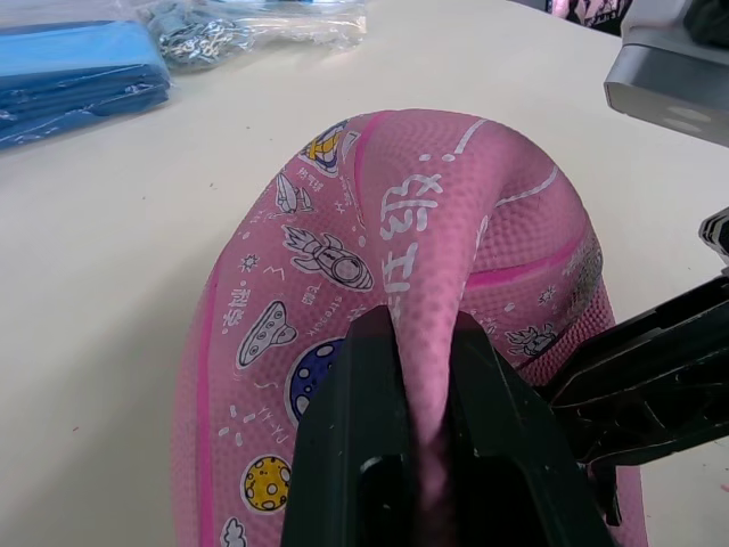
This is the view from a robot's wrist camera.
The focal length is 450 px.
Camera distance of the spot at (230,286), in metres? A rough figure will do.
0.14 m
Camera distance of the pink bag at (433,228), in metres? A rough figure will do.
0.07 m
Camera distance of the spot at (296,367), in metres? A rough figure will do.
0.11 m
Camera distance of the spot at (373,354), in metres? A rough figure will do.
0.07 m
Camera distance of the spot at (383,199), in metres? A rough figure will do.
0.08 m
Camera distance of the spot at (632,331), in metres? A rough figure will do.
0.11 m
